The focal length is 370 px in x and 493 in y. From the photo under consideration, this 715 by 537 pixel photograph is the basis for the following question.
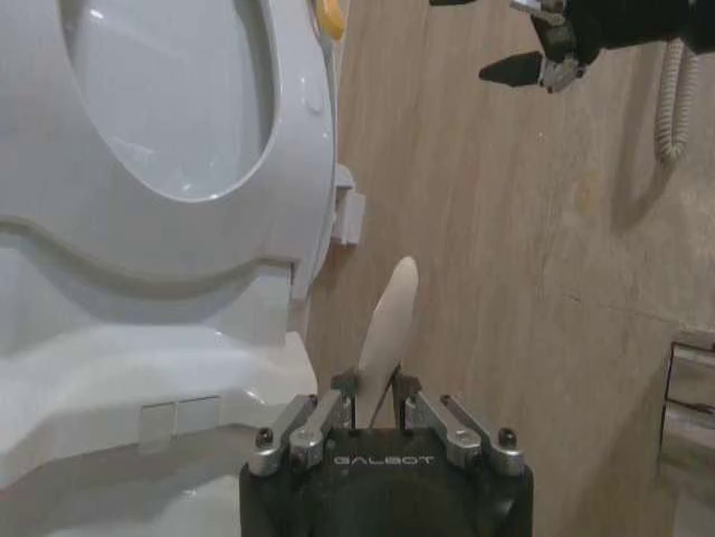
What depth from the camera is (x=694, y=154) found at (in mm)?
474

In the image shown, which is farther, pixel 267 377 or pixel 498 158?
pixel 498 158

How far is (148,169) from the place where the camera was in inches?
15.29

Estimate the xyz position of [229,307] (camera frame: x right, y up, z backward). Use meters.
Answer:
(-0.159, -0.029, -0.434)

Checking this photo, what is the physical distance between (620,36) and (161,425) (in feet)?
1.50

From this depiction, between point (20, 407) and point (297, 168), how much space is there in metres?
0.30

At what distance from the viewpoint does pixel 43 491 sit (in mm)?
288

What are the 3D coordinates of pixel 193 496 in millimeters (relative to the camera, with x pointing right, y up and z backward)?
(-168, -166, -359)

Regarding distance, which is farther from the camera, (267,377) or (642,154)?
(642,154)

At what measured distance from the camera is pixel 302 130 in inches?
17.61

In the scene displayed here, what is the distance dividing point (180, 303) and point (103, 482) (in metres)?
0.14

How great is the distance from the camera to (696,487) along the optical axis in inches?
15.17

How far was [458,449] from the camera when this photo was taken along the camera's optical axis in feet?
0.38

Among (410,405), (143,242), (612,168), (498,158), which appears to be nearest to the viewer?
(410,405)

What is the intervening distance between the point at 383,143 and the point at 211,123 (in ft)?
1.60

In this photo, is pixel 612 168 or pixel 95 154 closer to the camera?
pixel 95 154

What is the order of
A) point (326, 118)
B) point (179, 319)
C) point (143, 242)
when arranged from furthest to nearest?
point (326, 118) > point (179, 319) > point (143, 242)

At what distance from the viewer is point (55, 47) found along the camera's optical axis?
285 millimetres

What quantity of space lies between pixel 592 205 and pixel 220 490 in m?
0.59

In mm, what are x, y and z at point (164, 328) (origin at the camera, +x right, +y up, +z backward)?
(-214, -44, -391)

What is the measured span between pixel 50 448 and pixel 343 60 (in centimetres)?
89.9

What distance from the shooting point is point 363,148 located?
90.1 centimetres

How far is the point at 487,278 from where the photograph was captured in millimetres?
665
